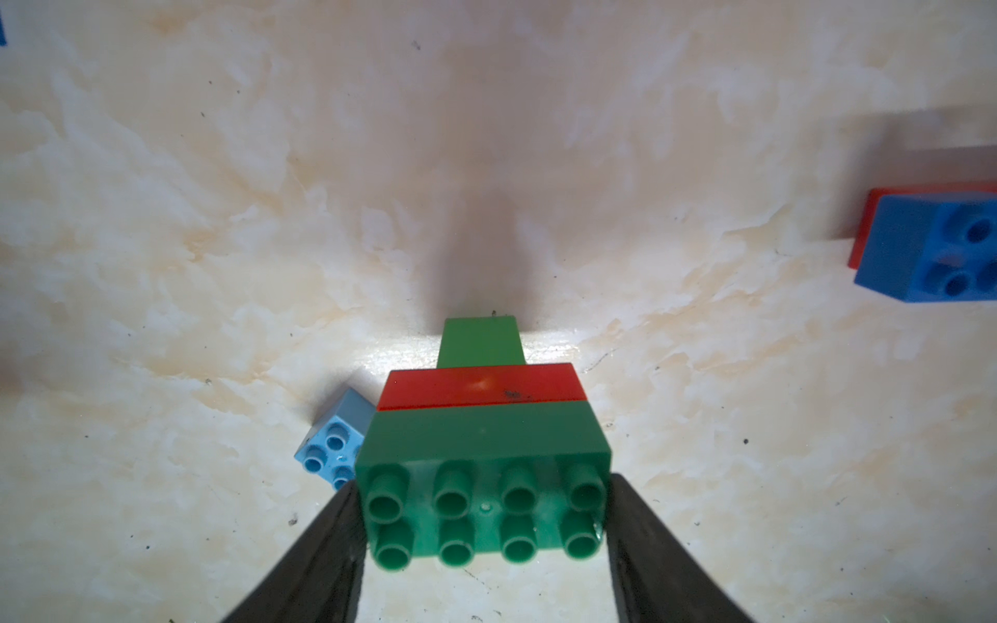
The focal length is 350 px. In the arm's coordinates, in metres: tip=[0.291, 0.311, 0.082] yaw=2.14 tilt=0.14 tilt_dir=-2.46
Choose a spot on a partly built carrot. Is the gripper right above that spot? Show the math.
Partly built carrot: pixel (481, 385)
Going straight down, the gripper lands at: (489, 501)
Gap right in the image ≈ -0.003 m
Gap up in the image ≈ 0.023 m
Image right, in the arm's axes = (cos(yaw), sin(yaw)) = (cos(2.14), sin(2.14)) = (-0.539, 0.842)
Image up, in the arm's axes = (-sin(yaw), cos(yaw)) = (-0.842, -0.539)
Move = gap right × image right + gap up × image up = -0.003 × (-0.539, 0.842) + 0.023 × (-0.842, -0.539) = (-0.018, -0.015) m
Target = tip + move = (0.291, 0.311) + (-0.018, -0.015) = (0.273, 0.296) m
Length of the move = √((-0.018)² + (-0.015)²) = 0.023 m
Lined up (within 0.02 m)? 0.023 ≥ 0.02, so no
